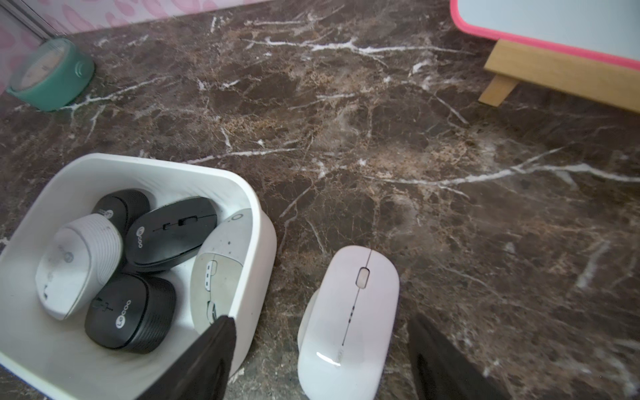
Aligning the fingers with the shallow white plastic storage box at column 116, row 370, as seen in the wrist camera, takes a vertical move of 10.3 cm down.
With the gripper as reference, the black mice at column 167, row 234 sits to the left.
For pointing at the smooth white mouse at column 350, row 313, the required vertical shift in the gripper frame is down.
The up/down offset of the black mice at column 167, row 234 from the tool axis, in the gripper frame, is 3.5 cm down.
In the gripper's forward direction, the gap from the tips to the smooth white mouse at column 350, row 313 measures 4.6 cm.
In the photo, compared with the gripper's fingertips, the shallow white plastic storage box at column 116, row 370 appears lower.
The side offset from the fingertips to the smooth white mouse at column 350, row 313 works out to 2.2 cm right.
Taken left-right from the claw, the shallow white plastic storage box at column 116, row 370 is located 16.0 cm left.
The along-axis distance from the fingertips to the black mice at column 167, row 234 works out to 11.6 cm.
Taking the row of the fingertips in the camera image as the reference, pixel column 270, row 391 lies below it.
